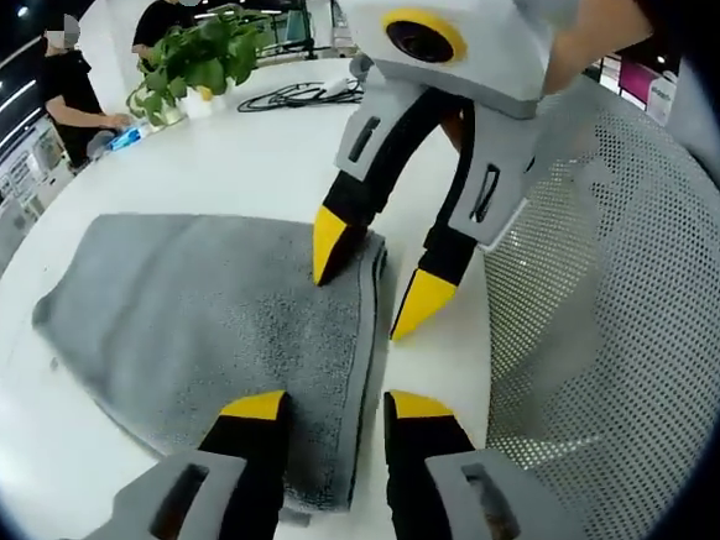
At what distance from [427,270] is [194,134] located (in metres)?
0.549

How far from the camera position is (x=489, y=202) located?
0.099 metres

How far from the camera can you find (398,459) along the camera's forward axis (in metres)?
0.063

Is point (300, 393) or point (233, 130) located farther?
point (233, 130)

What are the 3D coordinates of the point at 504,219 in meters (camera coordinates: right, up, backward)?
(0.061, 0.021, -0.098)

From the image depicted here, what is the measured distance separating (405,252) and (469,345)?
8.1 centimetres

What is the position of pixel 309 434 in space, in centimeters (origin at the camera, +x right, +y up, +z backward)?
(-2.3, -7.8, -10.5)

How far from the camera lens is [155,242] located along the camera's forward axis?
0.185 meters

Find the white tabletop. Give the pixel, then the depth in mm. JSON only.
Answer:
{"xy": [245, 160], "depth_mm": 296}

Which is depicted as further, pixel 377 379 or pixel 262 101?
pixel 262 101

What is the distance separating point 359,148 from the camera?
0.125 metres

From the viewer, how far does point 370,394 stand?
126 millimetres

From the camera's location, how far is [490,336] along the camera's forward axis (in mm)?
147

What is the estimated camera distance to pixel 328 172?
0.865 feet

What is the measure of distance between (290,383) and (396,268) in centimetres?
10.3

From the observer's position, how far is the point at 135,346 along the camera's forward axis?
0.126m

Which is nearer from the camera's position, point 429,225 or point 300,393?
point 300,393

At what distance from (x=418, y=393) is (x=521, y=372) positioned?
0.062 metres
